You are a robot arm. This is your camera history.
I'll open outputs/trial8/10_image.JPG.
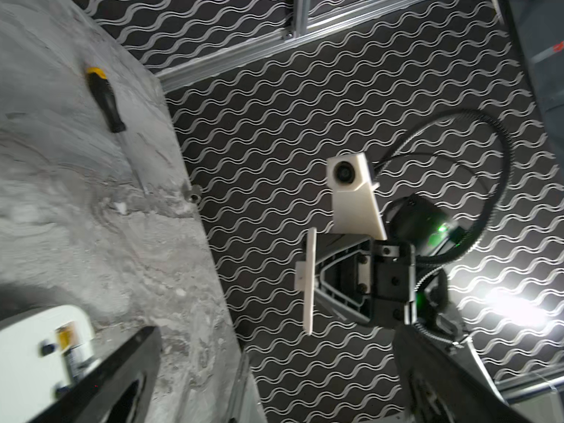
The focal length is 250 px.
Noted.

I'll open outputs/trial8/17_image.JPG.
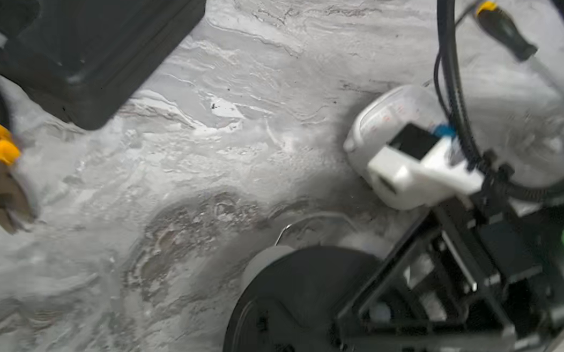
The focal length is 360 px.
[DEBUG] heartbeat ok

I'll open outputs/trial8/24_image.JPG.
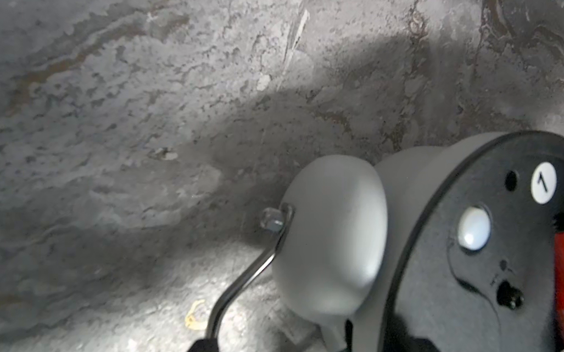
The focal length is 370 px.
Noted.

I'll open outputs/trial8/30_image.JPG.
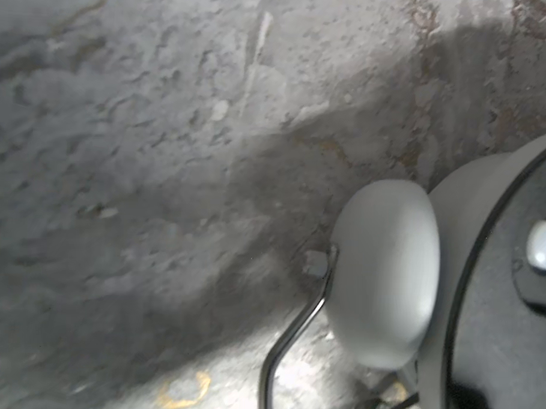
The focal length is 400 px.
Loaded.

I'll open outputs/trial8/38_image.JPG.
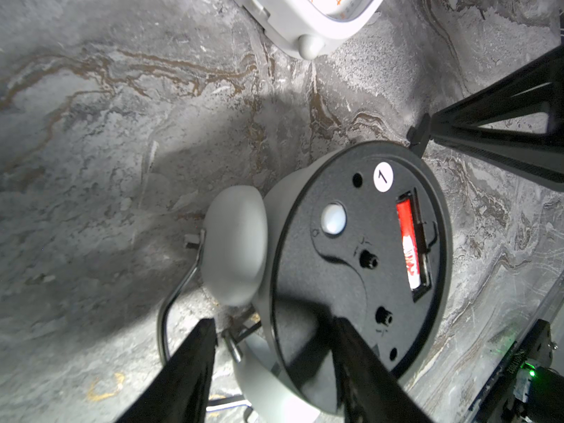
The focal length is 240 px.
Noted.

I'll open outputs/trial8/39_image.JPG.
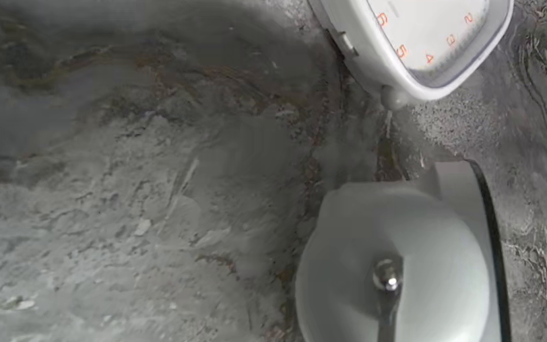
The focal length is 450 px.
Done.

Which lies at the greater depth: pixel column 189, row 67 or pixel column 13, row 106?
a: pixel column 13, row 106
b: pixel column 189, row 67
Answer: b
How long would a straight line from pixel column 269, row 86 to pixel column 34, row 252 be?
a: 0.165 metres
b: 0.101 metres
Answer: b
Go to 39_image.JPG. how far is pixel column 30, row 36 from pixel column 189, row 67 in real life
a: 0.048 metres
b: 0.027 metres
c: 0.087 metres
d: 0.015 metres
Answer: a
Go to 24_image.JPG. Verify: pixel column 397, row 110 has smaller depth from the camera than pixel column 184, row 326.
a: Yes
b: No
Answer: b
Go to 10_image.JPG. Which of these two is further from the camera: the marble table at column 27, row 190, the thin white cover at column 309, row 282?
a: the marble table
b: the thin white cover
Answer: a
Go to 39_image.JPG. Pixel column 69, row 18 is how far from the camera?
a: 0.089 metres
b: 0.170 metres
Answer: b
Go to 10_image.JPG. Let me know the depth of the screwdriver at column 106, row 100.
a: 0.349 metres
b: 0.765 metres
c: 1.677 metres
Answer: a
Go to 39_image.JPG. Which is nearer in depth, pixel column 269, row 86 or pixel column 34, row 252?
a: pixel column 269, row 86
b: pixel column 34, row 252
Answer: b
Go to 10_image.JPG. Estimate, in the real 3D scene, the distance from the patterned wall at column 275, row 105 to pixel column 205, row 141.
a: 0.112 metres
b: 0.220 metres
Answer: b
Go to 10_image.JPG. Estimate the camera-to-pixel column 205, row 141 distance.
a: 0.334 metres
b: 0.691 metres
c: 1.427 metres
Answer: b
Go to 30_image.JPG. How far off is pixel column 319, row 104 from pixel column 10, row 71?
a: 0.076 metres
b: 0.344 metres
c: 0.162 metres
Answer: a
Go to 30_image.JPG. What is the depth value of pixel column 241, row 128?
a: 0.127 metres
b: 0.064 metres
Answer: a
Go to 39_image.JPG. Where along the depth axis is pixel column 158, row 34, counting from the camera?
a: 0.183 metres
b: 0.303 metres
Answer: a
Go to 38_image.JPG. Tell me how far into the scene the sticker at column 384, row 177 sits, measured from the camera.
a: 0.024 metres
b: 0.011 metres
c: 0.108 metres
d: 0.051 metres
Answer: c
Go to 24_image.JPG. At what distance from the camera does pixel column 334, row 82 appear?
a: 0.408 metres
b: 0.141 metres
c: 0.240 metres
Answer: b
